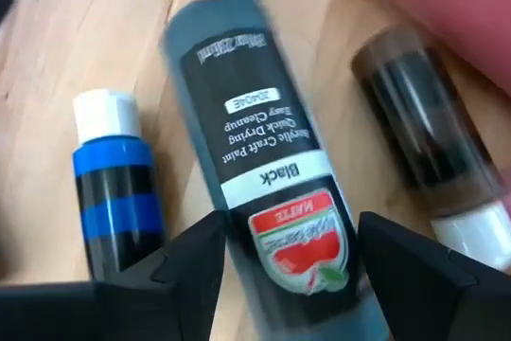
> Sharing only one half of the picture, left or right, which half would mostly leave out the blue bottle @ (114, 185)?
right
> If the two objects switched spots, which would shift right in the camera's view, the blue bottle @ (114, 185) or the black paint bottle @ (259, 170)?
the blue bottle
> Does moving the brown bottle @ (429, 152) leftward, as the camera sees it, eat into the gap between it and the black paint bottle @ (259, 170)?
yes
